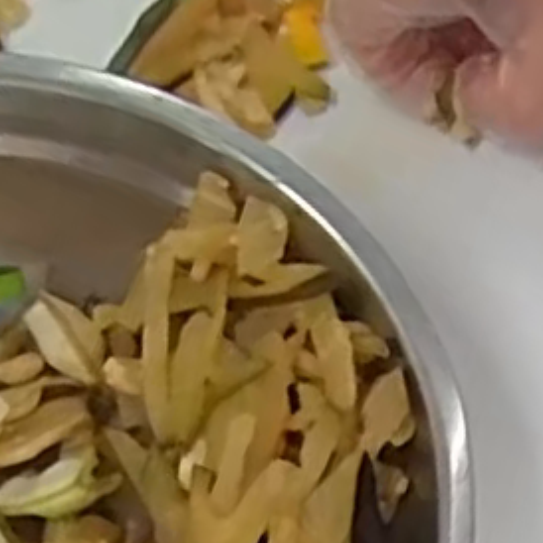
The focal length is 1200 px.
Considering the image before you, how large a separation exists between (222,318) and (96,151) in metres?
0.051

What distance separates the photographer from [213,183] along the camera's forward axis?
0.284 m

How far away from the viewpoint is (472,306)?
1.036 ft

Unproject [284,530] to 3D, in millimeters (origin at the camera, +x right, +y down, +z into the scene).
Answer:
(3, 52, 242)

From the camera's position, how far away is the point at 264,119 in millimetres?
361

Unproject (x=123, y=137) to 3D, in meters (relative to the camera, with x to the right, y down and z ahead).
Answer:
(-0.034, -0.031, 0.290)

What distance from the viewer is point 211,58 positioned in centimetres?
37.4

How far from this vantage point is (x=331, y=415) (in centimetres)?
25.5

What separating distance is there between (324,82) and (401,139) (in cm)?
3.0

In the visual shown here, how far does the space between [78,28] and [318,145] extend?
101 mm

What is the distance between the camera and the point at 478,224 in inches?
13.07

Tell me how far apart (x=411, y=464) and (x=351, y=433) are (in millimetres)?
16

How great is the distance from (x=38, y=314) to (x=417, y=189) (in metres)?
0.110

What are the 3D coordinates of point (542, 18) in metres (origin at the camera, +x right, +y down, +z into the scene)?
(0.068, -0.064, 0.301)

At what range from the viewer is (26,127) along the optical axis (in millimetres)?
289

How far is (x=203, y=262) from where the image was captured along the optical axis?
275 millimetres

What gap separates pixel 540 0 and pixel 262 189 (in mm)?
85

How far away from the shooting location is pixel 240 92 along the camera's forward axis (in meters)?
0.365
